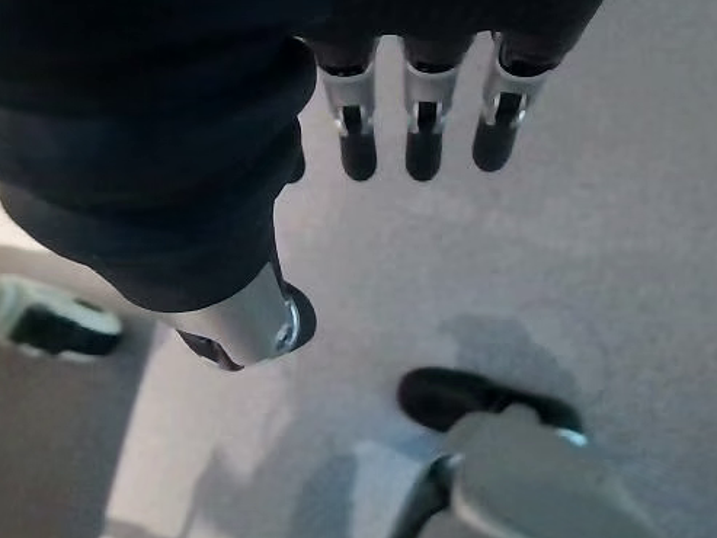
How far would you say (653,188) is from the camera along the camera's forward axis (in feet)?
1.621

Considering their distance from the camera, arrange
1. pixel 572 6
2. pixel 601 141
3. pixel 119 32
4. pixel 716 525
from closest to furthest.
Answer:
pixel 119 32 < pixel 572 6 < pixel 716 525 < pixel 601 141

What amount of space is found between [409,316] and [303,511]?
0.799 feet

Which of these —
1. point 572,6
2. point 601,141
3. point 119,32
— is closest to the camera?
point 119,32

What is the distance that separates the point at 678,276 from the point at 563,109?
229 mm

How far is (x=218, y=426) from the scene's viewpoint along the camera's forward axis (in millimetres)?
554

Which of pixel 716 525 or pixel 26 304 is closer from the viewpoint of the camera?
pixel 716 525

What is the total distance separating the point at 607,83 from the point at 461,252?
263mm

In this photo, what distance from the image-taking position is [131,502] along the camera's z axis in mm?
557

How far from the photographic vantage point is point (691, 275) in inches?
18.27

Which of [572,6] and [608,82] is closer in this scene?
[572,6]

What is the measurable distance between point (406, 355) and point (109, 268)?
465 millimetres

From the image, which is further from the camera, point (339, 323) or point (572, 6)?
point (339, 323)

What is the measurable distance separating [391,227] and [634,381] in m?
0.310

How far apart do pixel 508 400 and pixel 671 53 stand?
0.441 m

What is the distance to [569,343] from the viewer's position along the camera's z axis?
1.576 feet

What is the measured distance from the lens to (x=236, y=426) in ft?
1.801

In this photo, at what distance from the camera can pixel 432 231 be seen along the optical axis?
0.549 metres

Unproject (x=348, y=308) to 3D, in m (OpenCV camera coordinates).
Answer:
(-0.012, 0.048, 0.553)

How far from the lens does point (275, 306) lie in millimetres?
145

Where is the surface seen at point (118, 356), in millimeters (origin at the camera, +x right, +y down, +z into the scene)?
(-316, 116, 616)

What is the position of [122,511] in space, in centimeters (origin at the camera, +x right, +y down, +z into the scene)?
(-28.0, 28.9, 55.6)

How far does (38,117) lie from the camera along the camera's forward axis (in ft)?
0.159
